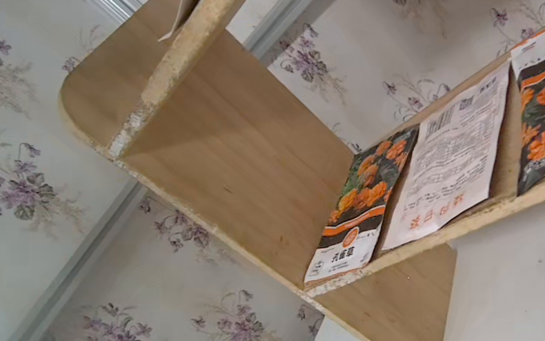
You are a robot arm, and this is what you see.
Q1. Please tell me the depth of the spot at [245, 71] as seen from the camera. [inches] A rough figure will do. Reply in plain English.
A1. Somewhere near 22 inches.

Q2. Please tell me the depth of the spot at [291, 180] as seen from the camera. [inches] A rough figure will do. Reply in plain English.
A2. Somewhere near 21 inches.

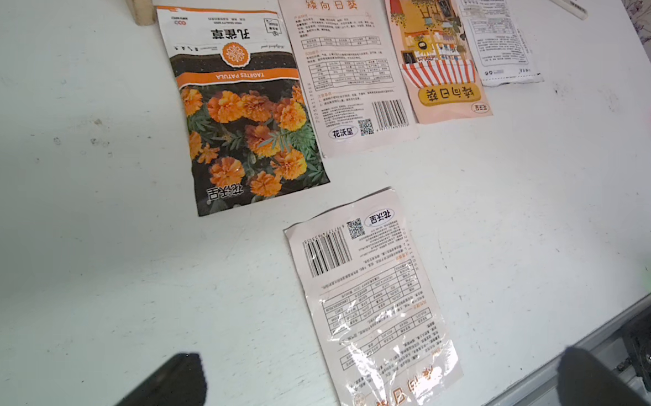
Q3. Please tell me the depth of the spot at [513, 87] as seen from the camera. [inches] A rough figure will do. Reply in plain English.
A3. Somewhere near 17 inches.

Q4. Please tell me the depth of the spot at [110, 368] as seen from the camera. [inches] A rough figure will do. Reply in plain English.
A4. Somewhere near 11 inches.

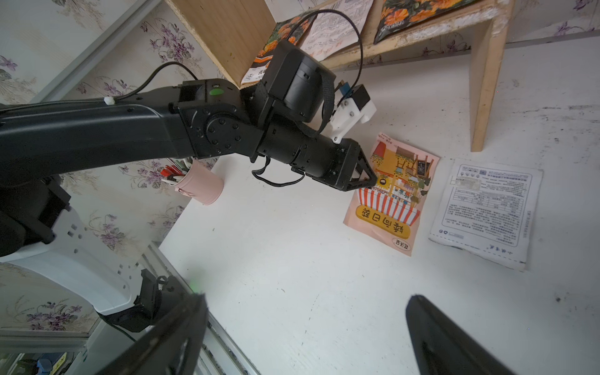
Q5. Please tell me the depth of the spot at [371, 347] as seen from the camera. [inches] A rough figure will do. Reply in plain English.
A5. Somewhere near 12 inches.

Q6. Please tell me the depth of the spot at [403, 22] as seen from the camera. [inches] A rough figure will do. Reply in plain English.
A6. Somewhere near 10 inches.

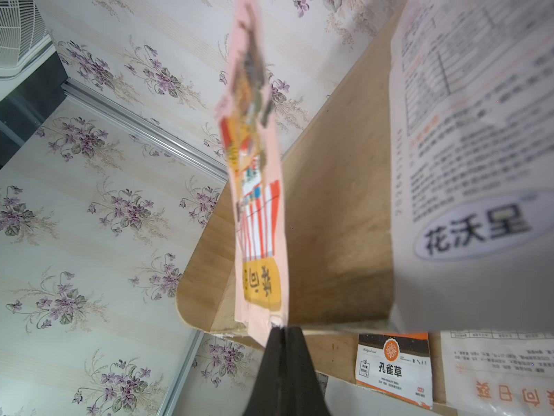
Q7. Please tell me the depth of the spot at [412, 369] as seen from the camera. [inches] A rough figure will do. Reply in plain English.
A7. Somewhere near 10 inches.

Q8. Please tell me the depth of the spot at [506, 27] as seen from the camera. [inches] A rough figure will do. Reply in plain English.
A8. Somewhere near 3 inches.

